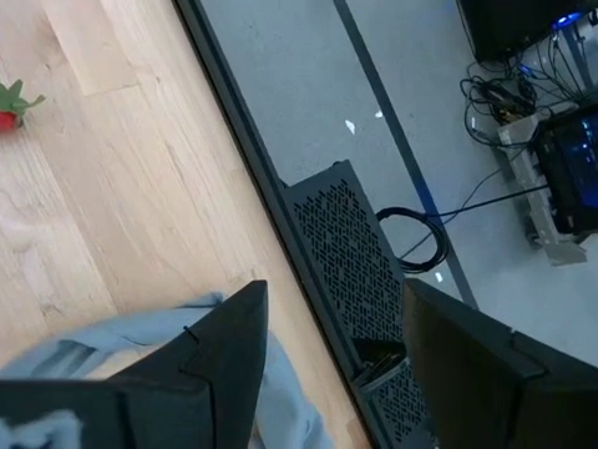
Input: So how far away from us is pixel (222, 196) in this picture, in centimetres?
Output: 38.4 cm
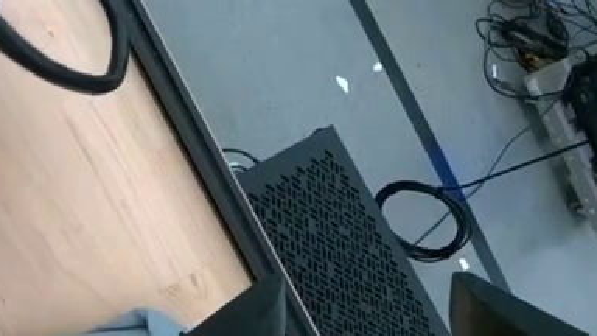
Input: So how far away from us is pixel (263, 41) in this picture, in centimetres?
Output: 154.6 cm
